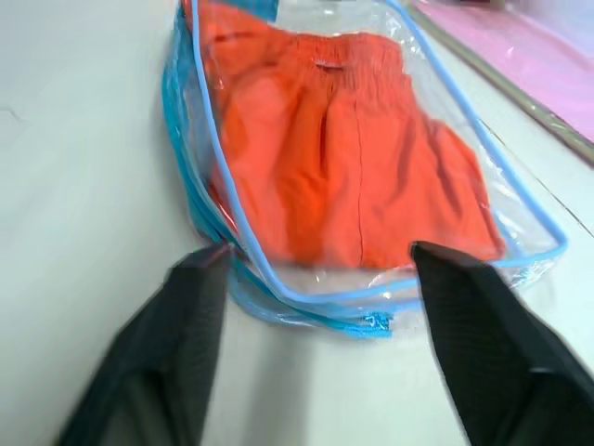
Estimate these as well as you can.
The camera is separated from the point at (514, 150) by 324 millimeters.
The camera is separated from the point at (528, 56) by 446 millimeters.
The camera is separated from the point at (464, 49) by 416 millimeters.
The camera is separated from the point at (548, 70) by 434 millimeters.
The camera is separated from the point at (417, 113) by 241 millimeters.
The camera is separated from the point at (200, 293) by 71 millimeters.
